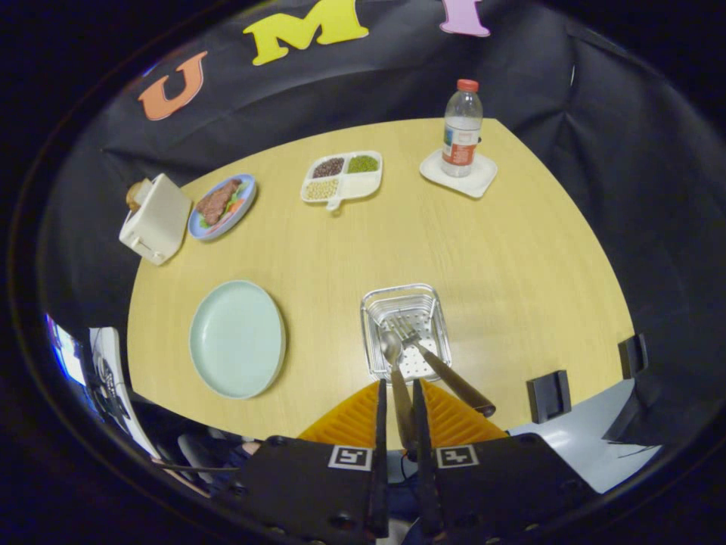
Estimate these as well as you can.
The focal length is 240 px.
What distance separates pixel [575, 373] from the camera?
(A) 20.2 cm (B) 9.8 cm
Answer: (A) 20.2 cm
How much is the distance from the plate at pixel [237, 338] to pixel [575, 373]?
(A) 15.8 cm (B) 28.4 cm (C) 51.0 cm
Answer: (C) 51.0 cm
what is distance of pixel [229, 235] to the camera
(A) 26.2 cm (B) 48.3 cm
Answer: (B) 48.3 cm
